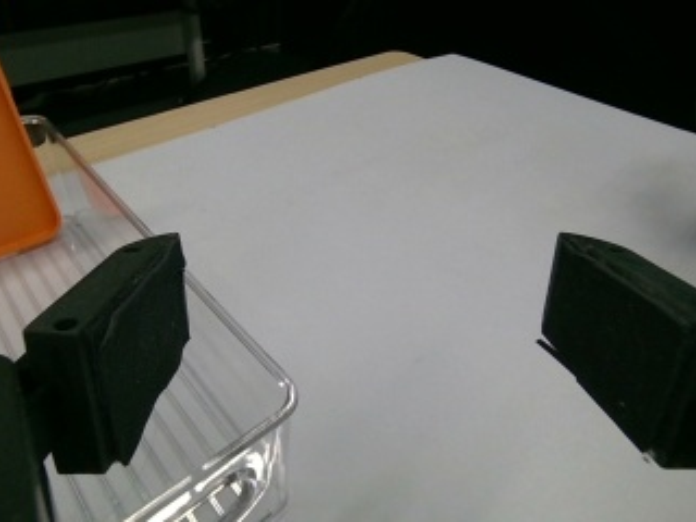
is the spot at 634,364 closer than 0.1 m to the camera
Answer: yep
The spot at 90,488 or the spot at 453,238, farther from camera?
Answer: the spot at 453,238
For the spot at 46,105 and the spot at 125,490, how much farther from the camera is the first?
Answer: about 1.583 m
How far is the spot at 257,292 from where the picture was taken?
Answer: about 0.283 m
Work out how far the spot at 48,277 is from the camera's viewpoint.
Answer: about 0.276 m
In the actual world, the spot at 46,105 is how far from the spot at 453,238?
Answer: about 1.978 m
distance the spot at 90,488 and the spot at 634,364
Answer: about 0.203 m
